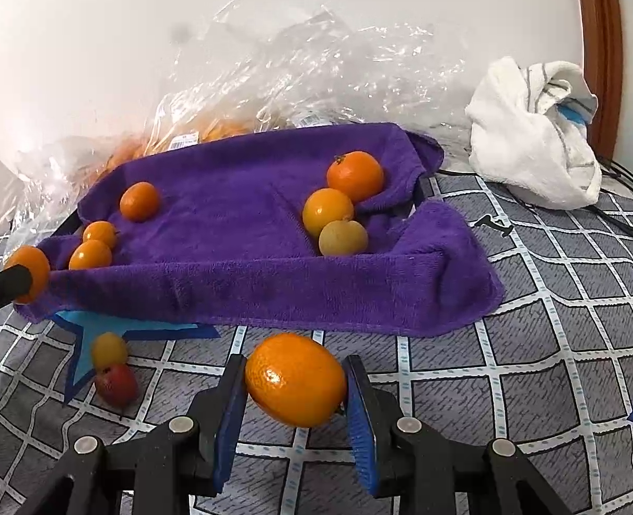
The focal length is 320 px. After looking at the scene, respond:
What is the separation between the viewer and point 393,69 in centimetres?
34.6

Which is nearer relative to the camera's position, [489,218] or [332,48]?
[489,218]

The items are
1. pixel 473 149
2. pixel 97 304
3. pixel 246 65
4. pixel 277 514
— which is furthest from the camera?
pixel 246 65

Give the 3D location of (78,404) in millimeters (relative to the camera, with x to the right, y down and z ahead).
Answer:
(-140, 85, 136)

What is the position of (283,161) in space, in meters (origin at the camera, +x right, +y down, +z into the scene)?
(-0.032, -0.098, 0.315)

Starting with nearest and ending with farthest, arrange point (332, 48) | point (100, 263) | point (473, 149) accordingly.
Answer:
point (100, 263) < point (473, 149) < point (332, 48)

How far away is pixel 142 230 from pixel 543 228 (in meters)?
0.340

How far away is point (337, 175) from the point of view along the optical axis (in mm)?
229

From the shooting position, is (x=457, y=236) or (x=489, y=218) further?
(x=489, y=218)

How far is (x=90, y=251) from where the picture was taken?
0.209 m

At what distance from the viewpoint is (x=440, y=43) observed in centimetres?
36.5

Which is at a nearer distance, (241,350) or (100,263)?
(241,350)

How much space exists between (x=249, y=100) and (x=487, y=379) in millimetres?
421

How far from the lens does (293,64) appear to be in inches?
14.90

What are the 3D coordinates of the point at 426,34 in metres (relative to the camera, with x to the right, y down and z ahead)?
(0.127, -0.251, 0.281)

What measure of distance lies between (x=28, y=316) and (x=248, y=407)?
233 mm

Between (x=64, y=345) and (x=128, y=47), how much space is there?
19.09 inches

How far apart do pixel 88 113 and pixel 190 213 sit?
43.6 cm

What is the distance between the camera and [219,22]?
365 millimetres

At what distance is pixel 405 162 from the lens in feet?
0.751

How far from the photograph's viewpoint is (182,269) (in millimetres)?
161

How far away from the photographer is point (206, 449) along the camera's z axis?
66 mm

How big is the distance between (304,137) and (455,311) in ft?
0.757
